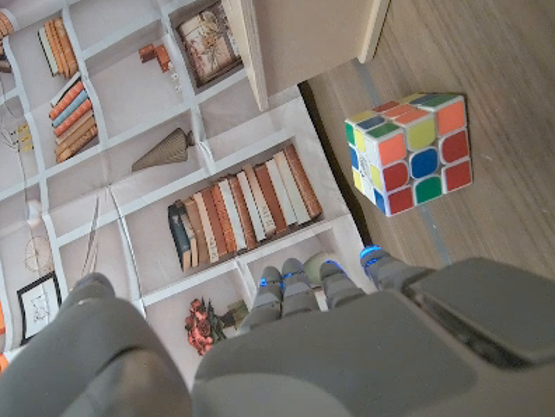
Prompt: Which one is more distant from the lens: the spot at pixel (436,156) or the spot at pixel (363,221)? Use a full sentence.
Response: Between the spot at pixel (436,156) and the spot at pixel (363,221), the one lying at greater depth is the spot at pixel (363,221).

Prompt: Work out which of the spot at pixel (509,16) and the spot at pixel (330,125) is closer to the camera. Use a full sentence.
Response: Weighing the spot at pixel (509,16) against the spot at pixel (330,125) for camera distance, the nearer is the spot at pixel (509,16).

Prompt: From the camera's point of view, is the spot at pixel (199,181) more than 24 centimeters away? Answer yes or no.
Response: Yes

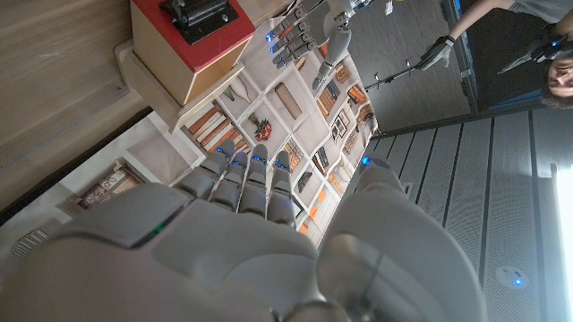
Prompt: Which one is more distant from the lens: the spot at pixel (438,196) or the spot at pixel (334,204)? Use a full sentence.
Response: Between the spot at pixel (438,196) and the spot at pixel (334,204), the one lying at greater depth is the spot at pixel (438,196).

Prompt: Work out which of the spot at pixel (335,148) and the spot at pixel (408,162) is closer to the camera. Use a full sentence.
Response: Weighing the spot at pixel (335,148) against the spot at pixel (408,162) for camera distance, the nearer is the spot at pixel (335,148).

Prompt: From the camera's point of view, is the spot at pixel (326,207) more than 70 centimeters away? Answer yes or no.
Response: Yes

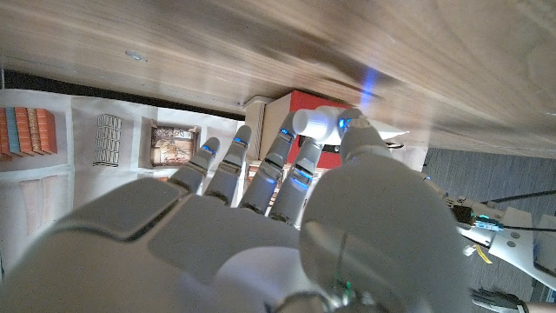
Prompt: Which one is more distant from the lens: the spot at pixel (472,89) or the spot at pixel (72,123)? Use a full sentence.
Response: Between the spot at pixel (472,89) and the spot at pixel (72,123), the one lying at greater depth is the spot at pixel (72,123).

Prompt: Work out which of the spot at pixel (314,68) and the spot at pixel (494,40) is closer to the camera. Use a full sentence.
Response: Weighing the spot at pixel (314,68) against the spot at pixel (494,40) for camera distance, the nearer is the spot at pixel (494,40).

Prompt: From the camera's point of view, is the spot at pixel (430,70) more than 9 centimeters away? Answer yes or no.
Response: Yes

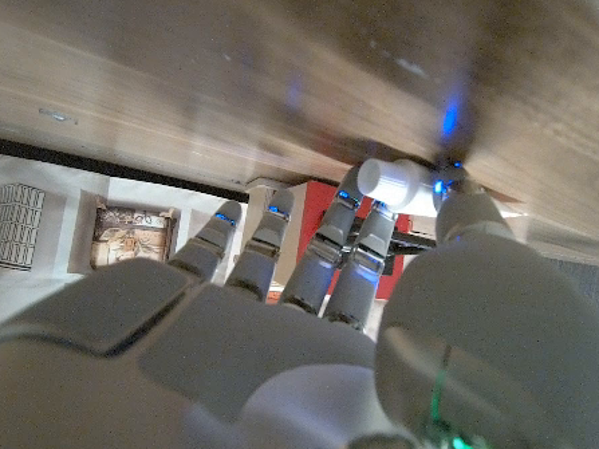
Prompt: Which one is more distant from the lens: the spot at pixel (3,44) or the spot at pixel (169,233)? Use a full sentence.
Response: Between the spot at pixel (3,44) and the spot at pixel (169,233), the one lying at greater depth is the spot at pixel (169,233).

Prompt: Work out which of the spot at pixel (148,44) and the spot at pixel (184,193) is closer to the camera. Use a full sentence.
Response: Weighing the spot at pixel (148,44) against the spot at pixel (184,193) for camera distance, the nearer is the spot at pixel (148,44).

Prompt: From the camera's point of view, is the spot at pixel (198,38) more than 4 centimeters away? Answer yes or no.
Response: Yes

